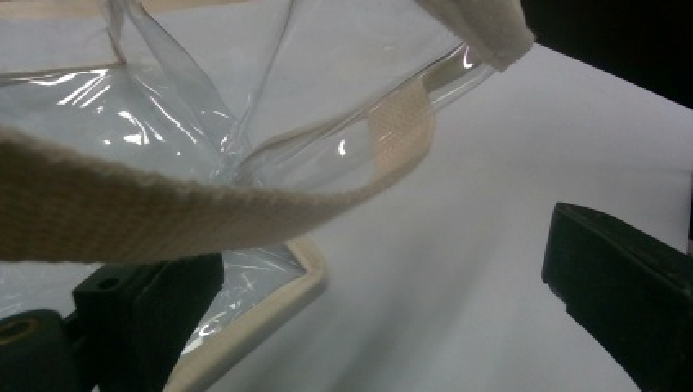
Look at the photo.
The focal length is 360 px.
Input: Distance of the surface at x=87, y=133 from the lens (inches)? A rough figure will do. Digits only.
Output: 8
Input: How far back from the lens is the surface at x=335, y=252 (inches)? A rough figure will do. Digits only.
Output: 7
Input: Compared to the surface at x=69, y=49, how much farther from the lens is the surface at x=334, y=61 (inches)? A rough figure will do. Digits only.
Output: 3
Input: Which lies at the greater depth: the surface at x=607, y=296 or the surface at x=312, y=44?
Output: surface at x=312, y=44
